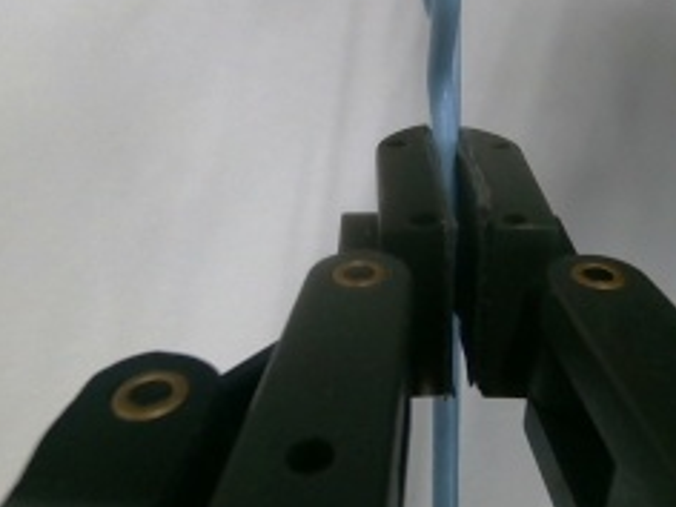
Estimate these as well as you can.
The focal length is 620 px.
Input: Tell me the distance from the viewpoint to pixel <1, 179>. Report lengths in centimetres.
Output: 22.7 centimetres
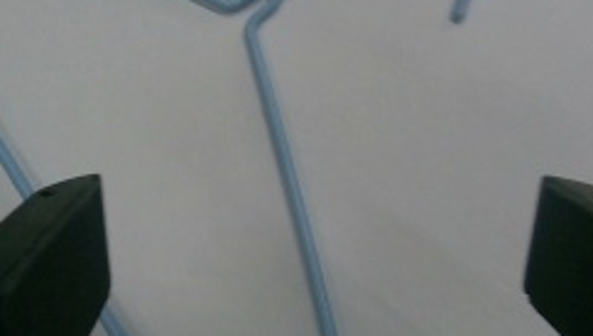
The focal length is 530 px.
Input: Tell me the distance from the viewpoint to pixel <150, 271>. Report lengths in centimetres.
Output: 17.4 centimetres
